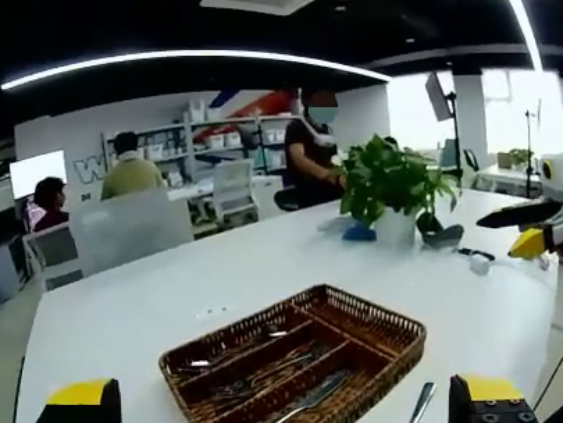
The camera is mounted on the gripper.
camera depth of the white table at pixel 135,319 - 59 centimetres
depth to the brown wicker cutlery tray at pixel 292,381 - 33 centimetres
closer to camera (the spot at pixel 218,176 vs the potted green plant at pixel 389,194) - The potted green plant at pixel 389,194
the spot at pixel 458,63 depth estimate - 409 centimetres
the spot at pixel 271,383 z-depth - 37 centimetres
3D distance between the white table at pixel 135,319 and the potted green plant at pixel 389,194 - 74 centimetres
